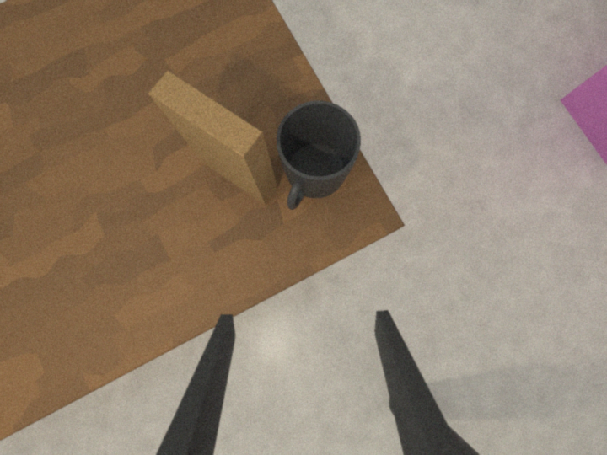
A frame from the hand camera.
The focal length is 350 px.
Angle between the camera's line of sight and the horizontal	80 degrees
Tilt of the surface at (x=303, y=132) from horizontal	86 degrees
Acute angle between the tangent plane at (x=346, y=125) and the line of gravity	2 degrees
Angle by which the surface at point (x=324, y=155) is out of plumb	90 degrees
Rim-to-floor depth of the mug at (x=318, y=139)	10cm
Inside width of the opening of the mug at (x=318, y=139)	9cm
